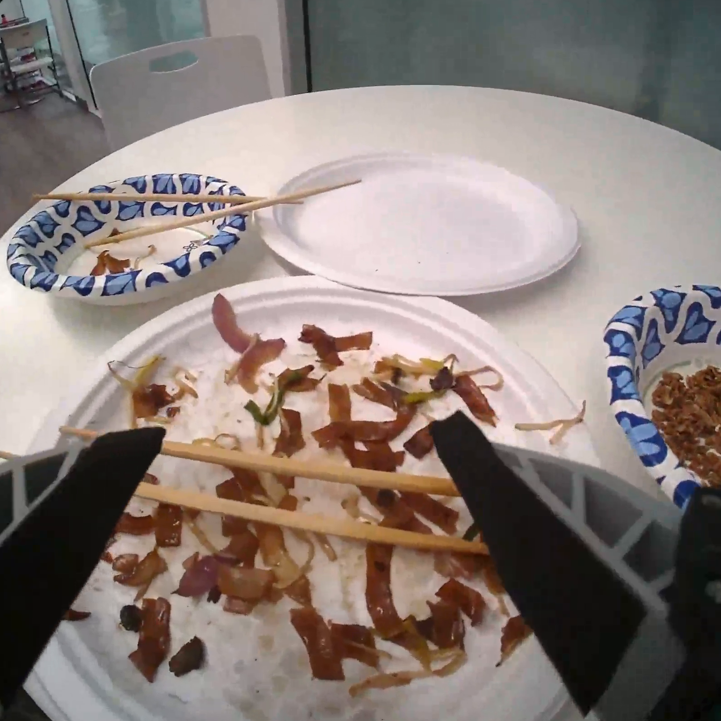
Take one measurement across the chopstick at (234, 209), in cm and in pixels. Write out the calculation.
Actual size: about 26.2 cm
Edges: (84, 245), (360, 180)
Apparent size = sqrt((360 - 84)^2 + (245 - 180)^2) = 284 px
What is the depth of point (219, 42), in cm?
106.7
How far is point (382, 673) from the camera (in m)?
0.14
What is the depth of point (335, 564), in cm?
17.0
